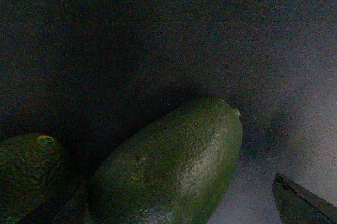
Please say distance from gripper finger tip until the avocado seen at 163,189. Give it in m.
It measures 0.016 metres.
